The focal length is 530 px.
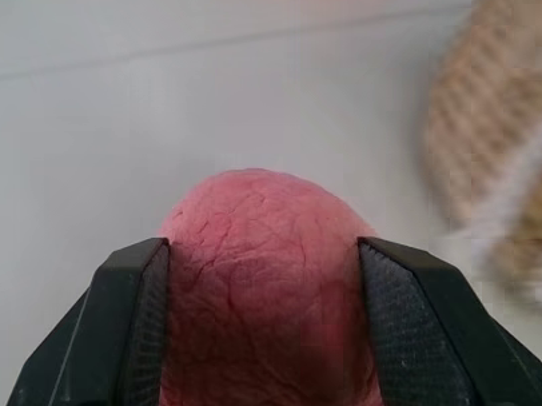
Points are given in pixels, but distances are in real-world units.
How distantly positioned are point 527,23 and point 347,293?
5.59 inches

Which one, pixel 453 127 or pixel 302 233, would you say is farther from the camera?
pixel 453 127

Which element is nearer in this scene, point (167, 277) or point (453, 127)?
point (167, 277)

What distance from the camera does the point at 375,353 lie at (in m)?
0.090

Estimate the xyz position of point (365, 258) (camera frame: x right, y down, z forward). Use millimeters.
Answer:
(17, 10, 99)

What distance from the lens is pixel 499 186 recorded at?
0.199 metres

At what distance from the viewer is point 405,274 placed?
0.263 ft

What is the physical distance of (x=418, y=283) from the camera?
0.252 ft

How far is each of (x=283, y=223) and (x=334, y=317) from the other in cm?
1.9

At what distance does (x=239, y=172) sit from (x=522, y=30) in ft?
0.437

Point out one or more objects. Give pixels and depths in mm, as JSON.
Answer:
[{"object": "peach", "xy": [258, 393], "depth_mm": 88}]

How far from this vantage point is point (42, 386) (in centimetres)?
6.1

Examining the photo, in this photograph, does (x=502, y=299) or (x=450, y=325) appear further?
(x=502, y=299)

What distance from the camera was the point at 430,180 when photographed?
0.257 metres

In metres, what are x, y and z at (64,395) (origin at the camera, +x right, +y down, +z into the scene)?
(-0.024, 0.023, 0.059)

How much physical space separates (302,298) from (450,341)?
0.029 meters

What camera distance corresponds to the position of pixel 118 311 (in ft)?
0.223

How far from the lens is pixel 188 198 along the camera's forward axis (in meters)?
0.109
